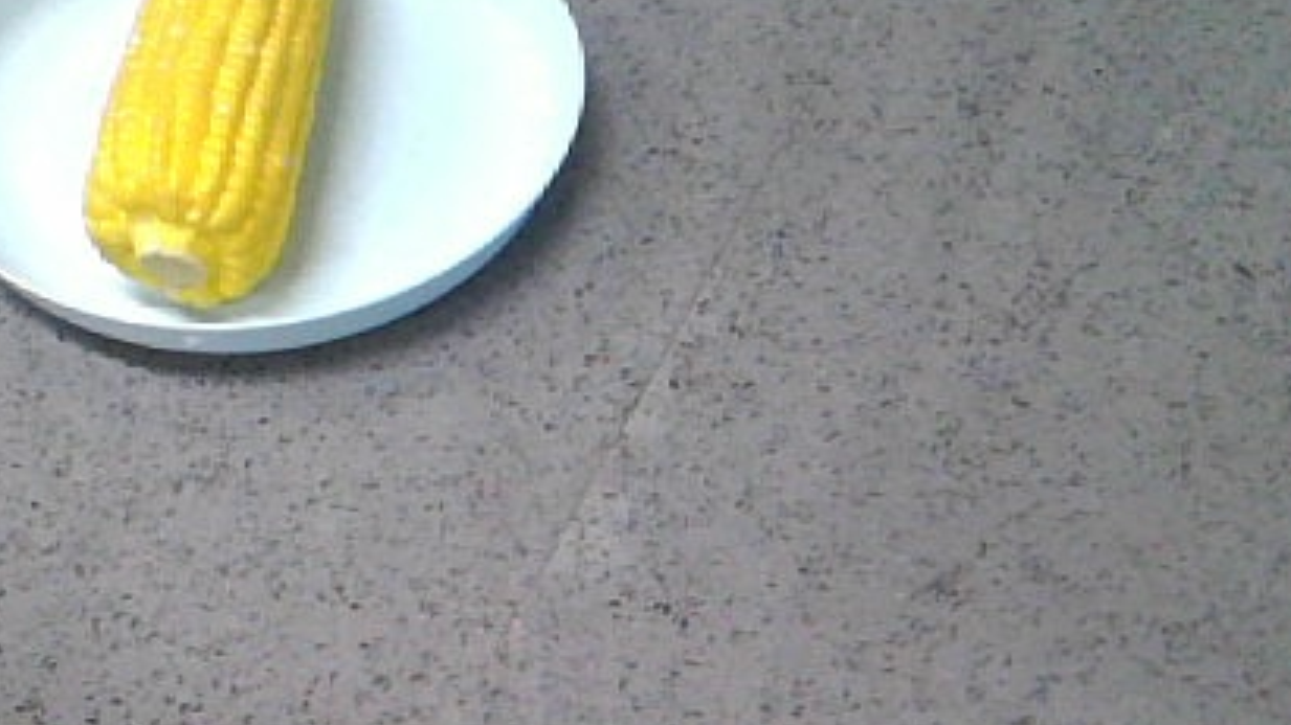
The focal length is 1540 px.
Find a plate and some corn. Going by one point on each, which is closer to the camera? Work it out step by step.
Plate: pixel (457, 70), depth ≈ 44.5 cm
Corn: pixel (193, 186), depth ≈ 36.7 cm
Depths: 36.7 < 44.5
Closer: corn
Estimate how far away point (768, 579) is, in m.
0.353
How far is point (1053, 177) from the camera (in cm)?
42.0
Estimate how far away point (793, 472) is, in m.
0.370
